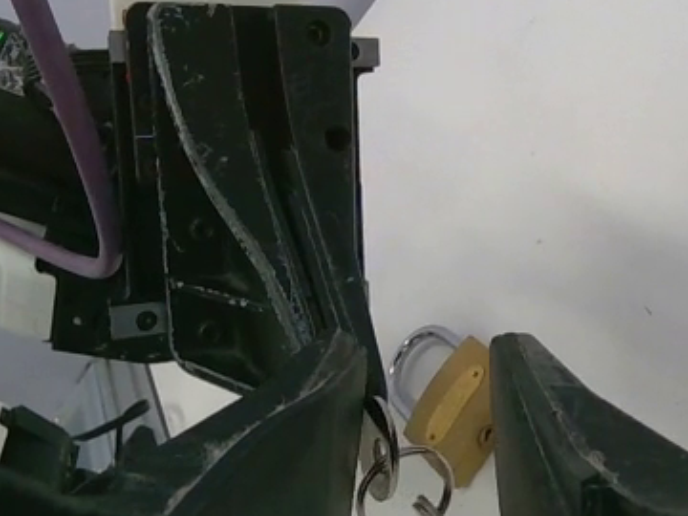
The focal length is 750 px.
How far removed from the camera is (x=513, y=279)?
1.389 feet

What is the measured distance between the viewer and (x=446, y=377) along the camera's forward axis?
404 millimetres

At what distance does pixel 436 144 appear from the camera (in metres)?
0.550

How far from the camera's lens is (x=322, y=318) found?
0.168 metres

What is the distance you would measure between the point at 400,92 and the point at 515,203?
0.214m

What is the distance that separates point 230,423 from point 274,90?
0.425ft

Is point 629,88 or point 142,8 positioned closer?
point 142,8

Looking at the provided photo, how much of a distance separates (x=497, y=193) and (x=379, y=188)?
0.428ft

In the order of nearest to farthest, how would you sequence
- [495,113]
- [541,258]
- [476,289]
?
[541,258], [476,289], [495,113]

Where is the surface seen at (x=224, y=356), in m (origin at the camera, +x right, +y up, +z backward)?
(-0.032, -0.027, -0.211)

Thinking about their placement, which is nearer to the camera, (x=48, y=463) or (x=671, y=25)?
(x=671, y=25)

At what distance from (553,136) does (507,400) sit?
1.229 feet

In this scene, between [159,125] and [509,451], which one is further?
[159,125]

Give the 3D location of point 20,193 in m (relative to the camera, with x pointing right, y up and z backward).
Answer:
(-0.119, 0.024, -0.294)

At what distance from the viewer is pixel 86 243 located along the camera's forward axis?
0.311 meters

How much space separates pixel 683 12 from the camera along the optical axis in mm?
421

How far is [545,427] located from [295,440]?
30 mm

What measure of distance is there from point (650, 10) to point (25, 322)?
38.7 centimetres

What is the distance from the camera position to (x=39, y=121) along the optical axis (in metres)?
0.275

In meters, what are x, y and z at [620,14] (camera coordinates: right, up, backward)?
(0.178, 0.158, -0.464)

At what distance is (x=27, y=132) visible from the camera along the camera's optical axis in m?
0.276

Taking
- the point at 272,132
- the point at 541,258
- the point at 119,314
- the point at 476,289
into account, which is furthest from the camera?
the point at 476,289

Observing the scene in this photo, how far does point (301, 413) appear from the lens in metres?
0.096
